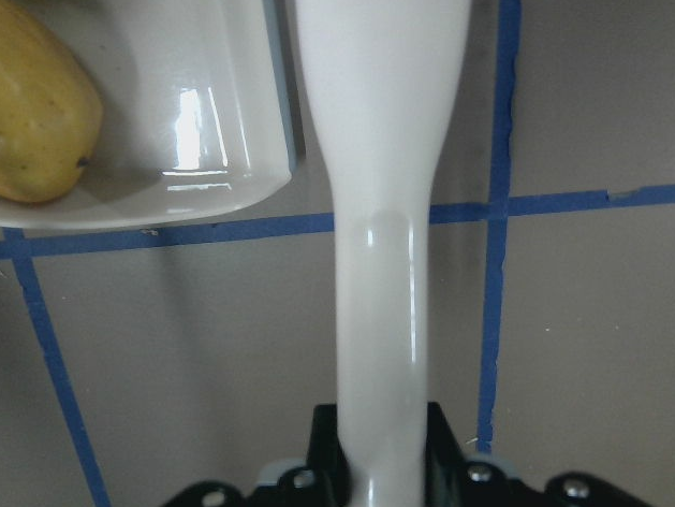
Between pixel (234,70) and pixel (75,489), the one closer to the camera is pixel (234,70).
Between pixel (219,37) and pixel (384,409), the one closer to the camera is pixel (384,409).
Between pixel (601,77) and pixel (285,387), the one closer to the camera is pixel (601,77).
